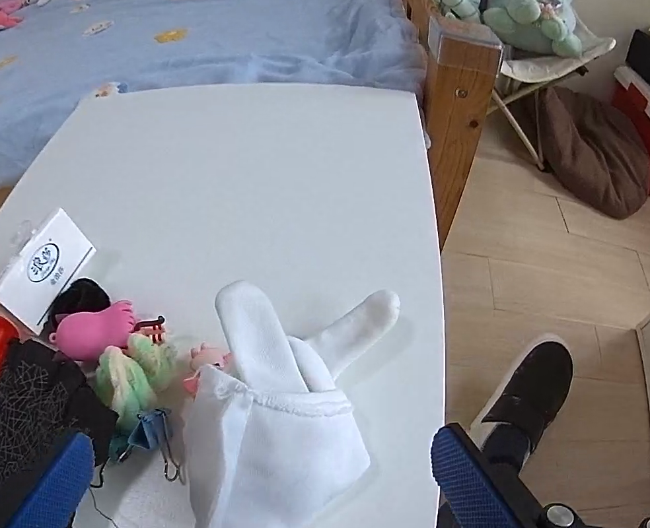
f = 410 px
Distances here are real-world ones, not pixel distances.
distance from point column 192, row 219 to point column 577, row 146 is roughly 1177 mm
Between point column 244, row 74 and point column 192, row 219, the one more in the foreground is point column 192, row 219.
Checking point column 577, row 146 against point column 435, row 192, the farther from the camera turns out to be point column 577, row 146.
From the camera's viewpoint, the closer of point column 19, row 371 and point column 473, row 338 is point column 19, row 371.
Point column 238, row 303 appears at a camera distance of 153 mm.
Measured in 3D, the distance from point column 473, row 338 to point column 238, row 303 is 686 mm.
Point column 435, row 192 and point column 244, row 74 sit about 260 mm from each other.
